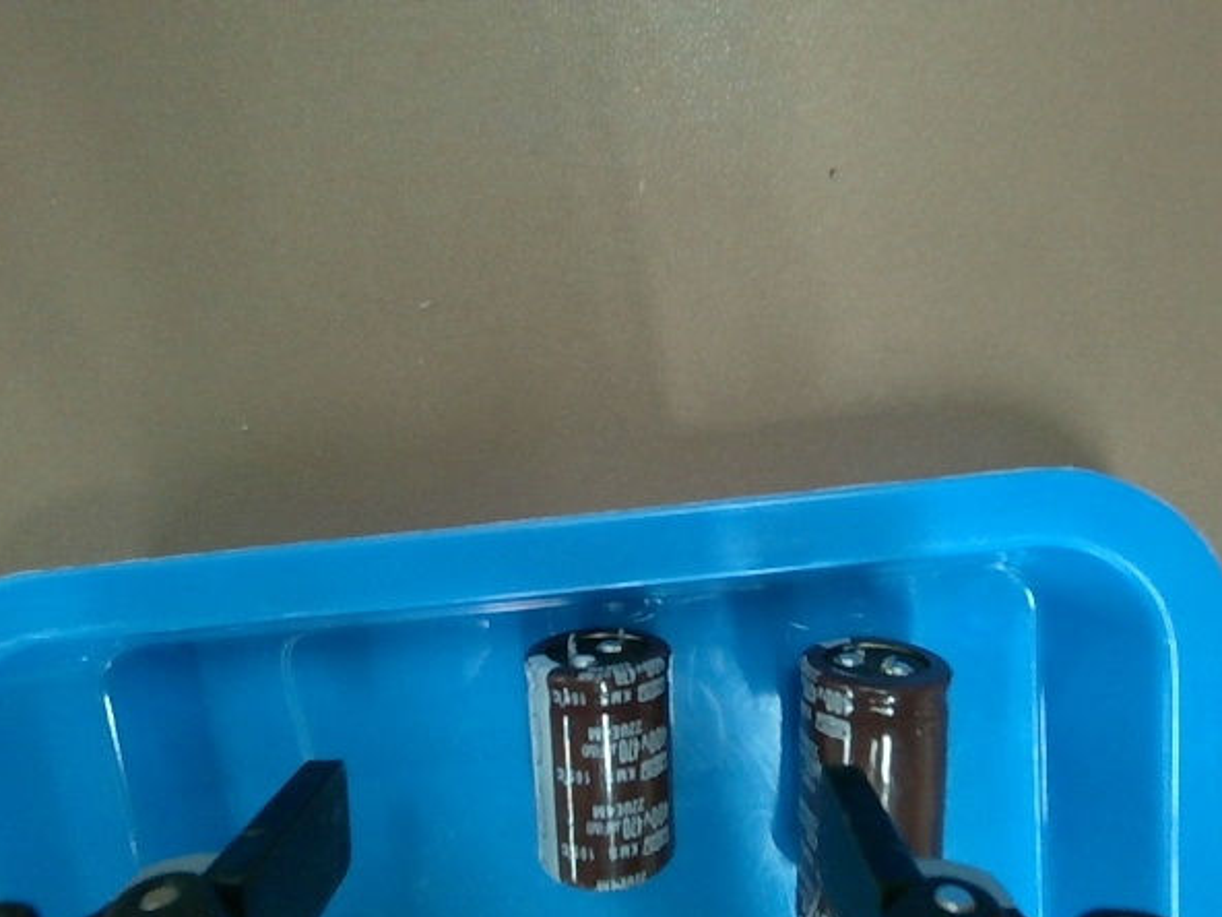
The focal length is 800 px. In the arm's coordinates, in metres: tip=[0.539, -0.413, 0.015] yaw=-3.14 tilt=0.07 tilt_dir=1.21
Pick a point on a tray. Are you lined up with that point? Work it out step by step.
Tray: at (147, 697)
Where the gripper would land: (583, 807)
Offset right in the picture ≈ -0.104 m
Offset up in the picture ≈ 0.015 m
Picture right, in the arm's axes = (cos(yaw), sin(yaw)) = (cos(-3.14), sin(-3.14)) = (-1.000, -0.002)
Picture up, in the arm's axes = (-sin(yaw), cos(yaw)) = (0.002, -1.000)
Move = offset right · picture right + offset up · picture up = -0.104 · (-1.000, -0.002) + 0.015 · (0.002, -1.000) = (0.104, -0.015) m
Goal = tip + move = (0.539, -0.413) + (0.104, -0.015) = (0.643, -0.428) m
Distance to move = √(0.104² + (-0.015)²) = 0.105 m
Lined up (within 0.02 m)? 0.105 ≥ 0.02, so no
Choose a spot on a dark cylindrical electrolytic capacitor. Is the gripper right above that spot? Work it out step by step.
Dark cylindrical electrolytic capacitor: at (597, 682)
Where the gripper would land: (583, 807)
Offset right in the picture ≈ 0.004 m
Offset up in the picture ≈ 0.030 m
Picture right, in the arm's axes = (cos(yaw), sin(yaw)) = (cos(-3.14), sin(-3.14)) = (-1.000, -0.002)
Picture up, in the arm's axes = (-sin(yaw), cos(yaw)) = (0.002, -1.000)
Move = offset right · picture right + offset up · picture up = 0.004 · (-1.000, -0.002) + 0.030 · (0.002, -1.000) = (-0.004, -0.030) m
Goal = tip + move = (0.539, -0.413) + (-0.004, -0.030) = (0.535, -0.443) m
Distance to move = √((-0.004)² + (-0.030)²) = 0.030 m
Lined up (within 0.02 m)? 0.030 ≥ 0.02, so no
